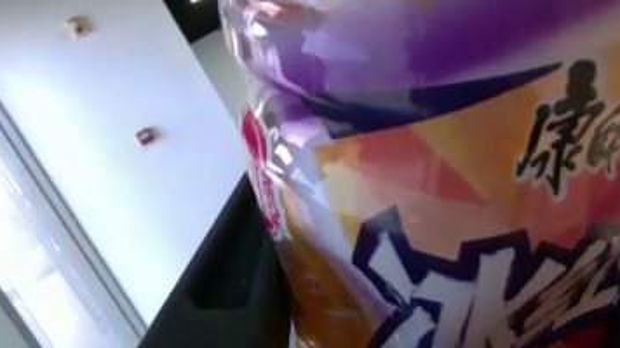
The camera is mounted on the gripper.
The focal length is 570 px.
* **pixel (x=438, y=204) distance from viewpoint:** 6.5 cm
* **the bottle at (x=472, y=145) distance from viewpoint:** 6.2 cm
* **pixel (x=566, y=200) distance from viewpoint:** 6.5 cm
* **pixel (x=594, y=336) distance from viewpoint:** 7.9 cm
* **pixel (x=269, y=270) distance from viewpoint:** 8.7 cm
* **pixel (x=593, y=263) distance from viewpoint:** 7.1 cm
